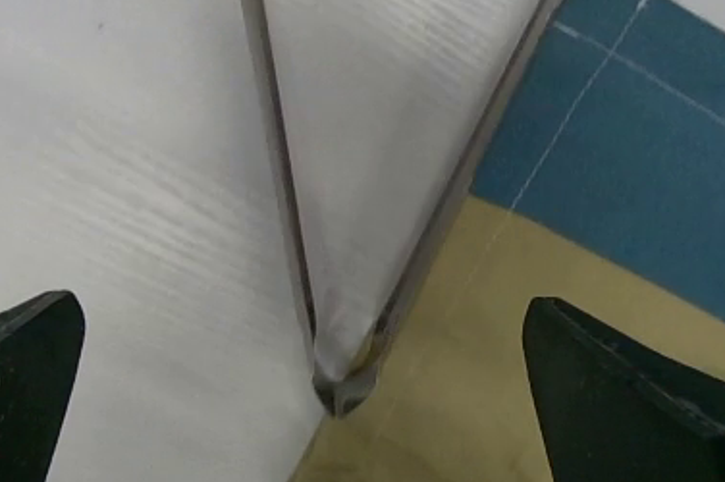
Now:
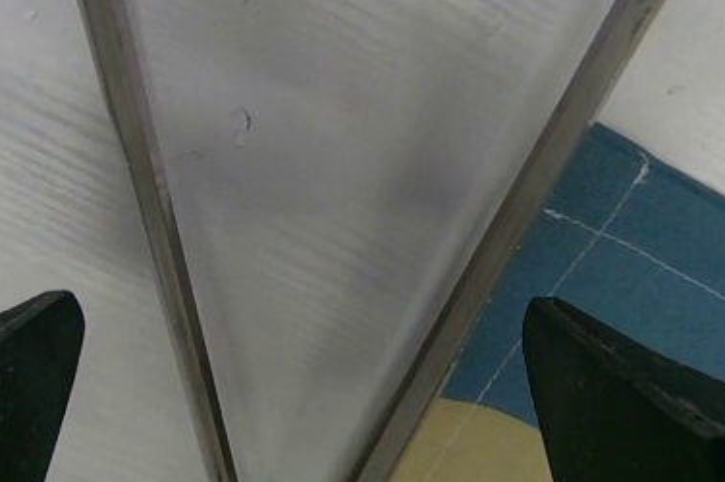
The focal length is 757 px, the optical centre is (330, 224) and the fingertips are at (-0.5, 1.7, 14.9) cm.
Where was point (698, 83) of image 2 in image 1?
out of view
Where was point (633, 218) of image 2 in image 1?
[639, 41]
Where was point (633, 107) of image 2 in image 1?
out of view
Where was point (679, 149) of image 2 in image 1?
out of view
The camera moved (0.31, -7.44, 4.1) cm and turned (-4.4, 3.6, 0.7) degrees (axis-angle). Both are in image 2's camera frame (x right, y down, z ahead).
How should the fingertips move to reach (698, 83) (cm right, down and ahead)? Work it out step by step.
Match in image 1: out of view, so can't triangulate
Depth by eye ≈ 18.5 cm
Right of the camera = (x − centre x) × depth ÷ focal length = (698 − 330) × 18.5 ÷ 757 = 9.0 cm
Down from the camera = (y − centre y) × depth ÷ focal length = (83 − 224) × 18.5 ÷ 757 = -3.4 cm
Offset = (right, down, depth) − fingertips = (9.0, -3.4, 18.5) − (-0.5, 1.7, 14.9) = (9.5, -5.1, 3.6) cm
Is that point where the fingertips would close? no
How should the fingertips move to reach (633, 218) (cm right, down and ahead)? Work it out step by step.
Match in image 1: (639, 41)
Lens distortion: small
Without the rotation = (639, 41) rotated by (4.4, -3.6, -0.7) degrees = (588, -20)
Disparity in y = -20 − 218 = -238 px
Pixels from centre = -20 − 224 = -244 px
Depth = (focal length × move down − pixels from centre × move ahead) ÷ disparity = (757 × (-7.44) − (-244) × 4.1) ÷ (-238) = (-5632.08 − (-1000.4)) ÷ (-238) = -4631.68 ÷ (-238) = 19.5 cm
Right of the camera = (x − centre x) × depth ÷ focal length = (633 − 330) × 19.5 ÷ 757 = 7.8 cm
Down from the camera = (y − centre y) × depth ÷ focal length = (218 − 224) × 19.5 ÷ 757 = -0.2 cm
Offset = (right, down, depth) − fingertips = (7.8, -0.2, 19.5) − (-0.5, 1.7, 14.9) = (8.3, -1.9, 4.6) cm
Is that point where the fingertips would close? no
